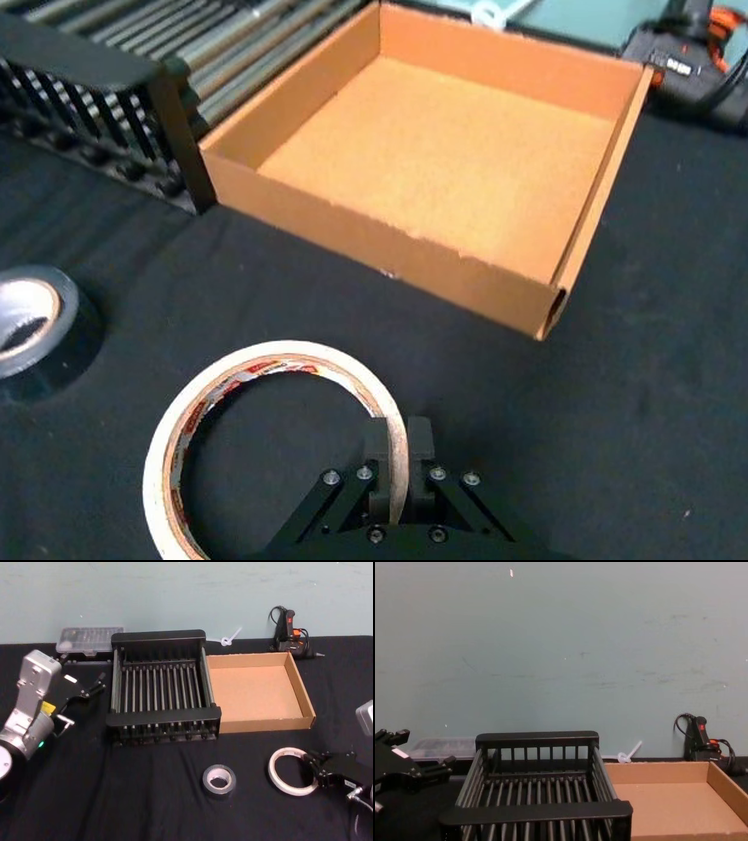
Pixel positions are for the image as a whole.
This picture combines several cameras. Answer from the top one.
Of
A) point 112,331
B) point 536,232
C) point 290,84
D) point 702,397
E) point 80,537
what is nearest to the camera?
point 80,537

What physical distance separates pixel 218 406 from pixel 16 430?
3.34 inches

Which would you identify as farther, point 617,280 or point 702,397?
point 617,280

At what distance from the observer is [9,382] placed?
194 millimetres

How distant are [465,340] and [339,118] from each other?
0.627 feet

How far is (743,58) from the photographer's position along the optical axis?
0.291 m

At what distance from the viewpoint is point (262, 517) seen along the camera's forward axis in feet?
0.583

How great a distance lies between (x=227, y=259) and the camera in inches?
10.11

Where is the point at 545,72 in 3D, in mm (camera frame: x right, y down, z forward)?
(118, -144, 327)

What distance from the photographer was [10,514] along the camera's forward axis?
180mm

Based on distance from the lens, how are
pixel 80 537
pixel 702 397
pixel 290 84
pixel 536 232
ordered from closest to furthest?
pixel 80 537 → pixel 702 397 → pixel 536 232 → pixel 290 84

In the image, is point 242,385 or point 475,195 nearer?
point 242,385

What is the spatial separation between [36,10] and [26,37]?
0.532 feet

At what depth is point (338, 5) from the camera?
0.334 m

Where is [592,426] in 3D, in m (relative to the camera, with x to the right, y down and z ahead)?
(0.091, 0.061, 0.196)

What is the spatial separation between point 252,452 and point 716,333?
218 millimetres

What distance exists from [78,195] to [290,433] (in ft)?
0.683

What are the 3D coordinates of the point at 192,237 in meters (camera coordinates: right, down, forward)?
(-0.101, -0.024, 0.267)

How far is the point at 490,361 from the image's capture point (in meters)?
0.216

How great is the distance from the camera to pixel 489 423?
0.198 metres

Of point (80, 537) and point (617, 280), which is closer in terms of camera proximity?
point (80, 537)

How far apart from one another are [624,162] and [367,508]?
265 mm

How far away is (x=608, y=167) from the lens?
0.783 ft
